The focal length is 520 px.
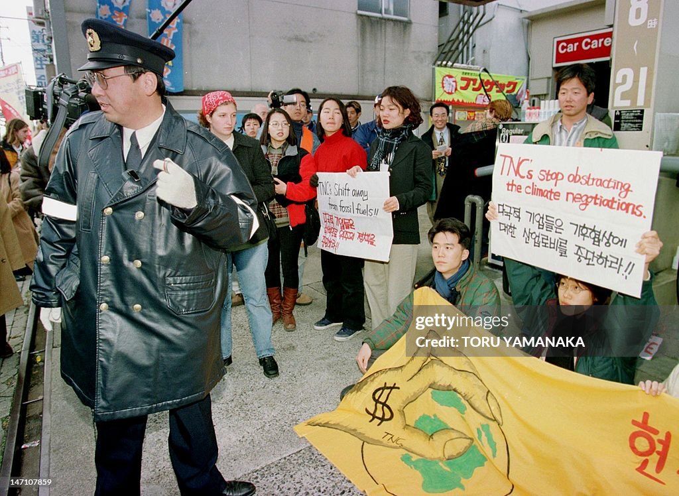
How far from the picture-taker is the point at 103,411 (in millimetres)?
2012

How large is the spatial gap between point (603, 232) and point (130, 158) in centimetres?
234

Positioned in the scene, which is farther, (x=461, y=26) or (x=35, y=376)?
(x=461, y=26)

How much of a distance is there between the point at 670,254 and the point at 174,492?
15.1ft

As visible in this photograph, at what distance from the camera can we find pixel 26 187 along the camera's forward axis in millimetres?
5137

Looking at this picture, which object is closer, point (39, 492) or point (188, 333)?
point (188, 333)

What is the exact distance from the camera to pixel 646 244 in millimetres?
2492

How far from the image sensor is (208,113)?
3953 mm

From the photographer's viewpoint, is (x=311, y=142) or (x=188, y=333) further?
(x=311, y=142)

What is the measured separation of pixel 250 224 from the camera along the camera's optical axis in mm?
2152

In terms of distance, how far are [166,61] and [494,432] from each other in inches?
90.5

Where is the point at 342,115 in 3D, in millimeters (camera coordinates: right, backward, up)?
(26, -4422, 1138)

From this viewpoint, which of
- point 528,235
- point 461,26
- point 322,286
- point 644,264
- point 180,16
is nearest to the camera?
point 644,264

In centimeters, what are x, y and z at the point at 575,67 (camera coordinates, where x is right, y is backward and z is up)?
(165, -361, 126)

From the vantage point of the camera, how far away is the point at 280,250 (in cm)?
465

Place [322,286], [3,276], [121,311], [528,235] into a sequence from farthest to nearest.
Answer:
[322,286]
[3,276]
[528,235]
[121,311]

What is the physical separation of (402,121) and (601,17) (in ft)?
44.9

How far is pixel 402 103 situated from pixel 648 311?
2118 millimetres

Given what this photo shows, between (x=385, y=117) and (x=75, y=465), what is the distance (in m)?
3.02

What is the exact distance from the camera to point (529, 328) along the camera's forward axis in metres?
3.61

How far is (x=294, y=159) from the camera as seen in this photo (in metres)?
4.53

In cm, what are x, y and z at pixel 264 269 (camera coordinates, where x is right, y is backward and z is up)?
(-56, -384, -16)

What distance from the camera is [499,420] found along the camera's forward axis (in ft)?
8.14
